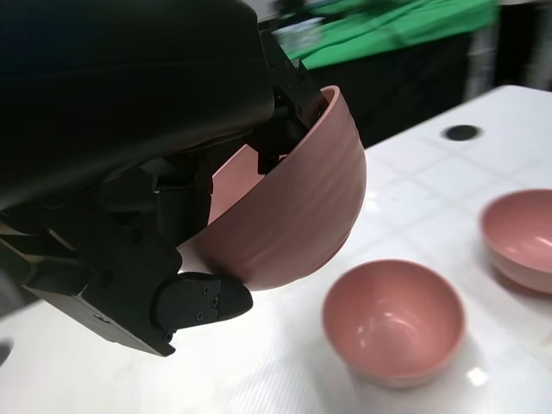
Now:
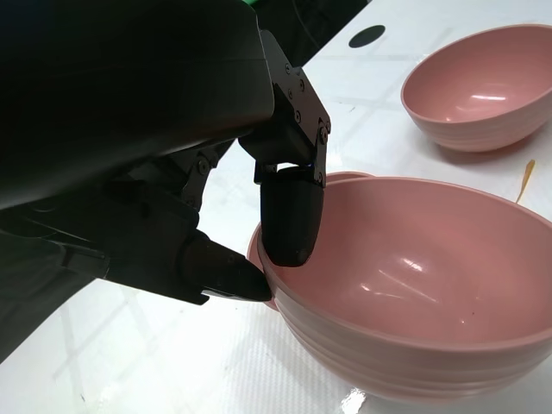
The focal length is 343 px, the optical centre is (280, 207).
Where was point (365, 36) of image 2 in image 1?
[460, 132]
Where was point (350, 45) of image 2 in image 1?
[443, 134]
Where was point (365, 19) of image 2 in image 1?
[465, 115]
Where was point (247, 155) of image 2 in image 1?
hidden
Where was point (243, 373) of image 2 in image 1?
[275, 387]
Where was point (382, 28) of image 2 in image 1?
[480, 130]
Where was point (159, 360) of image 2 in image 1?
[204, 345]
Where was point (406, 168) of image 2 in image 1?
[461, 274]
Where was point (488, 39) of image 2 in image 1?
out of view
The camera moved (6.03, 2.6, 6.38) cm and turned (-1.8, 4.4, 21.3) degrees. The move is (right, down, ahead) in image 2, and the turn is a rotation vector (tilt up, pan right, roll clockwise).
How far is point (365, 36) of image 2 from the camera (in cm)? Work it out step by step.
Match in image 1: (460, 132)
Lens distortion: small
Without the rotation = (460, 132) rotated by (1.8, -4.4, -21.3) degrees = (390, 69)
Shift in y = 69 − 36 = 33 px
Pixels from centre = 69 − 207 = -138 px
Depth = (focal length × move down − pixels from centre × move ahead) / shift = (343 × 2.6 − (-138) × 6.38) / 33 = (891.8 − (-880.44)) / 33 = 1772.24 / 33 = 53.7 cm
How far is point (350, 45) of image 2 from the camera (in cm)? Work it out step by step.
Match in image 1: (443, 134)
Lens distortion: small
Without the rotation = (443, 134) rotated by (1.8, -4.4, -21.3) degrees = (375, 77)
Shift in y = 77 − 45 = 32 px
Pixels from centre = 77 − 207 = -130 px
Depth = (focal length × move down − pixels from centre × move ahead) / shift = (343 × 2.6 − (-130) × 6.38) / 32 = (891.8 − (-829.4)) / 32 = 1721.2 / 32 = 53.8 cm
